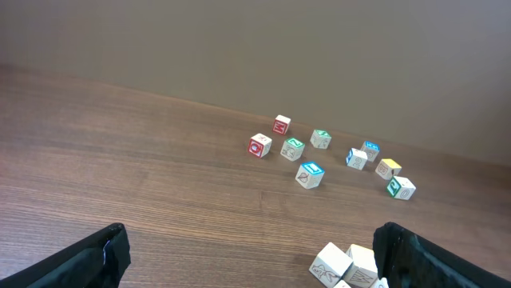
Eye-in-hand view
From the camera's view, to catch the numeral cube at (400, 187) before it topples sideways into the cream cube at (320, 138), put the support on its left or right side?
Left.
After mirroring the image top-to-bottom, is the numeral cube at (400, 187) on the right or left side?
Right.
